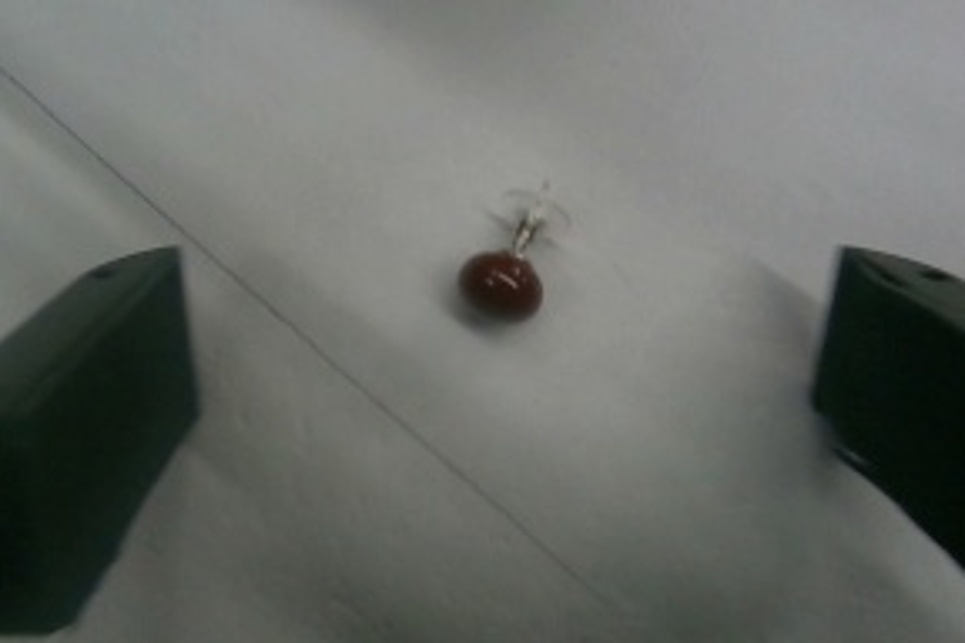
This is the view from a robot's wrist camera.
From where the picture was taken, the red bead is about 0.095 m away.
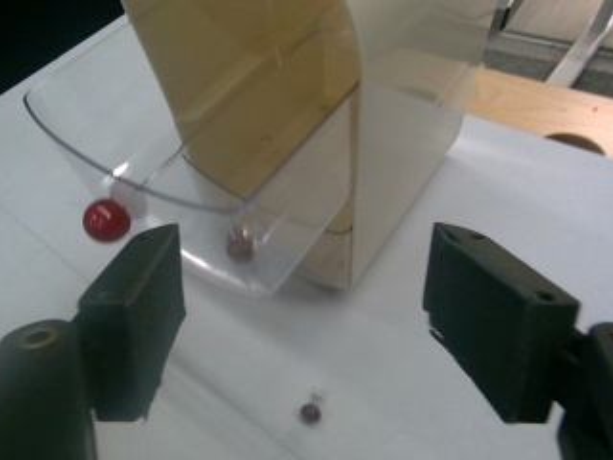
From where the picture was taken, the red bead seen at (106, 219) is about 0.154 m away.
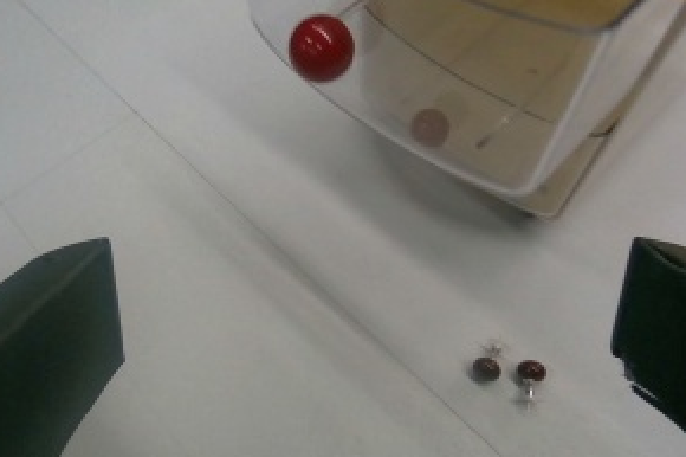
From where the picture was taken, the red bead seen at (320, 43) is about 0.130 m away.
